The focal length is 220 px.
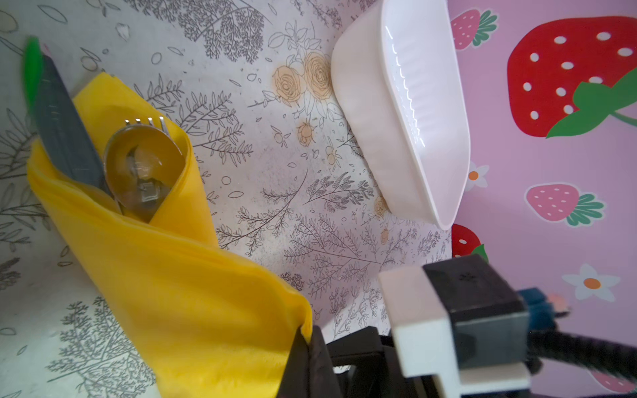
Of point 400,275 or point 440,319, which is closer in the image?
point 440,319

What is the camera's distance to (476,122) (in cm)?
49.5

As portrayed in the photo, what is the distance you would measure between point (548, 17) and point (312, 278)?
1.859 ft

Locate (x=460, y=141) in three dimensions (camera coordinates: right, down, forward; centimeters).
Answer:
(20.3, -7.6, 33.5)

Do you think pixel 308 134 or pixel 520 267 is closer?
pixel 308 134

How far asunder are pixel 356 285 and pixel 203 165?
203 millimetres

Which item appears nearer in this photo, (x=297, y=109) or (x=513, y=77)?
(x=297, y=109)

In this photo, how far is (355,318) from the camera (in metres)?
0.260

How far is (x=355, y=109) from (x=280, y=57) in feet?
0.262

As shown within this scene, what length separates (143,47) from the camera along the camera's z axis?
12.3 centimetres

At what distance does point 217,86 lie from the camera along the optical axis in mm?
150

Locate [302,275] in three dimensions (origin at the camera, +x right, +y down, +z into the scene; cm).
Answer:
(-1.5, 6.6, 20.3)

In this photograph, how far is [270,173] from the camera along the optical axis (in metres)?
0.179

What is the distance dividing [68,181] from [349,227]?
0.705 ft

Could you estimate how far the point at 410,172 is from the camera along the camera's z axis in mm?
229

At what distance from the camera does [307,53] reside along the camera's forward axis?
20.5cm

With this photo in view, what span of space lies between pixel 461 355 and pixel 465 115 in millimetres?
318

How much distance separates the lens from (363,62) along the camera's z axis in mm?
187

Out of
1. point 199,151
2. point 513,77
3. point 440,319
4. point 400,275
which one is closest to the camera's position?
point 440,319

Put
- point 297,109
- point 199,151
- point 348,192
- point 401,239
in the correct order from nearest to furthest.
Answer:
point 199,151 → point 297,109 → point 348,192 → point 401,239

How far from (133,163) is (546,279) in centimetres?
65.3

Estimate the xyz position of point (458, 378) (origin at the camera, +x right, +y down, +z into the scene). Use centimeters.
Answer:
(5.3, 6.3, 8.4)

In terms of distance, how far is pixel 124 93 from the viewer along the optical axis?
4.38 inches
